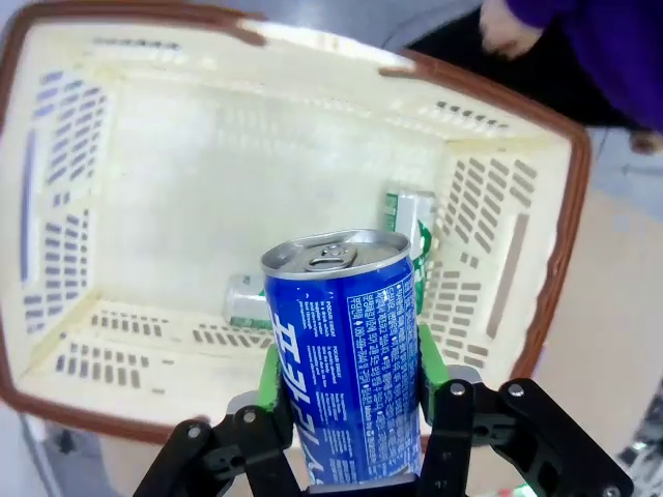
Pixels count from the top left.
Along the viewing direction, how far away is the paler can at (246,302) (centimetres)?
35.9 centimetres
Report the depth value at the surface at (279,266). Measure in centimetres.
11.2 centimetres
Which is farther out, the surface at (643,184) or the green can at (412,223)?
the surface at (643,184)
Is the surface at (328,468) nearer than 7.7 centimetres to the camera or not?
no
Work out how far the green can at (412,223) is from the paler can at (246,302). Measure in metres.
0.182 metres
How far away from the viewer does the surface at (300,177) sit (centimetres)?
37.7 centimetres
